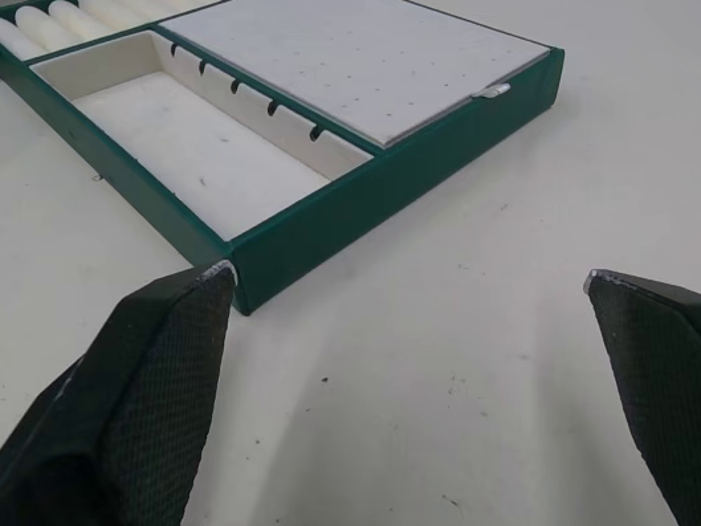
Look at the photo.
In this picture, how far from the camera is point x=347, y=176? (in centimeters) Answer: 14.5
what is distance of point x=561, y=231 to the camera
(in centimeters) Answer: 16.5
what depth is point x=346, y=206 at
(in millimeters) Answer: 149
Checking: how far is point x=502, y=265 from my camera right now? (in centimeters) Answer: 15.6
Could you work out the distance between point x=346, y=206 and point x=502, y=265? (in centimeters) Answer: 5.1
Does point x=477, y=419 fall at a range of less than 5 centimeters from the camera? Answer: nope
